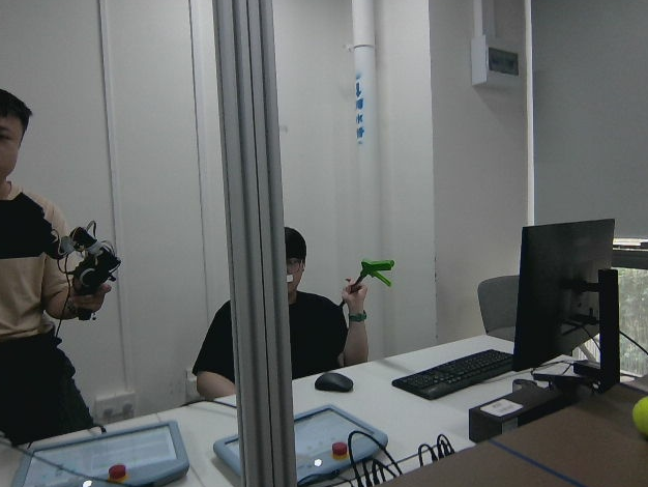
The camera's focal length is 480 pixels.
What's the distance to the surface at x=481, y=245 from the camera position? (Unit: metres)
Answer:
2.69 m
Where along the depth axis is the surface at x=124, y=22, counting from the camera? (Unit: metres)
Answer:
2.30 m
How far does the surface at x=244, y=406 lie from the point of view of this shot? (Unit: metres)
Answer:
0.54 m
